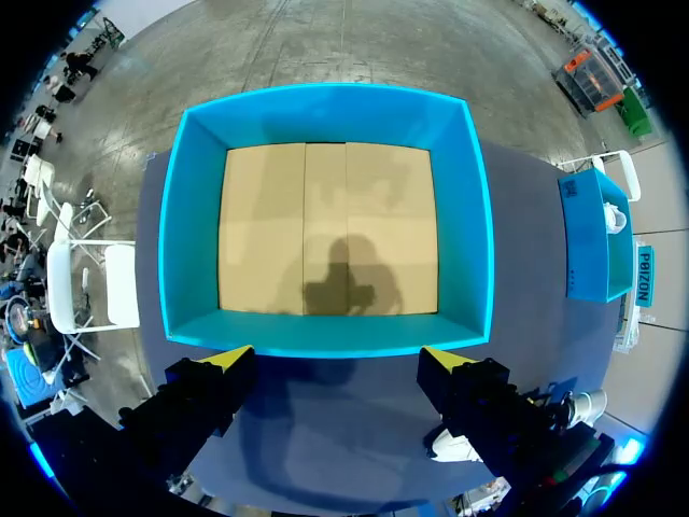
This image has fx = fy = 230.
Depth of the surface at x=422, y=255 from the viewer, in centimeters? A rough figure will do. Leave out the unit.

34

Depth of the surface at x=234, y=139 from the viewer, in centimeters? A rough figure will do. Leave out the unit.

30

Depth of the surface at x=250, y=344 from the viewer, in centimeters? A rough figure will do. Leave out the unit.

21

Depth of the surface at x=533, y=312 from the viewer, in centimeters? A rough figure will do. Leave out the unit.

35

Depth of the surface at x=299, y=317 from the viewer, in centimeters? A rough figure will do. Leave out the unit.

33

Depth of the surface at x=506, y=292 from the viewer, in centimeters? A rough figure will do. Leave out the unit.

35

